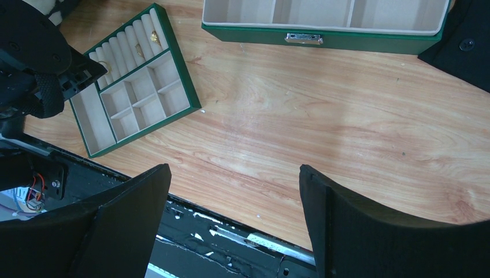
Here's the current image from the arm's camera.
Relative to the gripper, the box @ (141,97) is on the left.
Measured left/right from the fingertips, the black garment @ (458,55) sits 22.0 cm to the right.
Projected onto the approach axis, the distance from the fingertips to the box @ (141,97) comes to 21.3 cm.
